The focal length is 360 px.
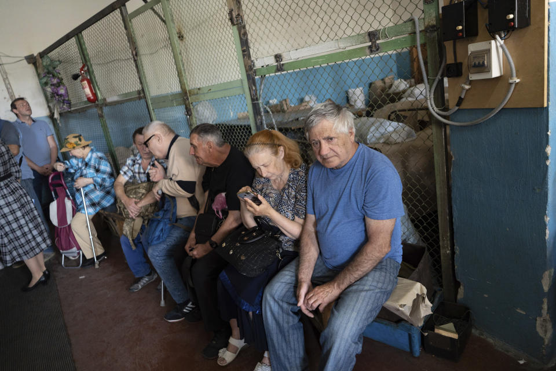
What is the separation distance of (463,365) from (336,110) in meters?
1.52

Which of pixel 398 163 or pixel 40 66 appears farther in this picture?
pixel 40 66

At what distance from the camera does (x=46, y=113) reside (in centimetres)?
628

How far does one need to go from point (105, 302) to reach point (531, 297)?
3279 millimetres

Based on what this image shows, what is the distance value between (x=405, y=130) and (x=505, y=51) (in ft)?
3.30

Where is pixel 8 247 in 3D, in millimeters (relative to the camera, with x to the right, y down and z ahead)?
(-2622, 607, 3523)

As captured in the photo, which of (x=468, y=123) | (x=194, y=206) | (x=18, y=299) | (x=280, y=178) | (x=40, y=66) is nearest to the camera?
(x=468, y=123)

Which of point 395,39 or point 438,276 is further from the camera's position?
point 438,276

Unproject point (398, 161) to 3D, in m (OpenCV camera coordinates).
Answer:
(0.80, -0.16, 2.40)

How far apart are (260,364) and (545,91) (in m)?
1.98

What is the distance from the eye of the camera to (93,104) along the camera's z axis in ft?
15.6

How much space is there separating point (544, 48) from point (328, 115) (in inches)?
35.0

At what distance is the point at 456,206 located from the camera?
196cm

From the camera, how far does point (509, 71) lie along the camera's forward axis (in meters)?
1.53

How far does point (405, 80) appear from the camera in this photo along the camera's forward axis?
179 inches

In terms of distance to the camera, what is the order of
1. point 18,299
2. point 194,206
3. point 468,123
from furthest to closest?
point 18,299 → point 194,206 → point 468,123

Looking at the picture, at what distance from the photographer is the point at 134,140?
342cm

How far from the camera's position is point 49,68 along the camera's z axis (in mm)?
5574

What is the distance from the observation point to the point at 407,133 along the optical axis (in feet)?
8.15

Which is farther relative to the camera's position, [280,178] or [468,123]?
[280,178]

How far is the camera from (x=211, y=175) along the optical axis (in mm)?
2668

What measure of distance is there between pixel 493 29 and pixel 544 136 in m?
0.50

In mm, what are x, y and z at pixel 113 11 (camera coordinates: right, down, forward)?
(-1779, -1879, 3916)
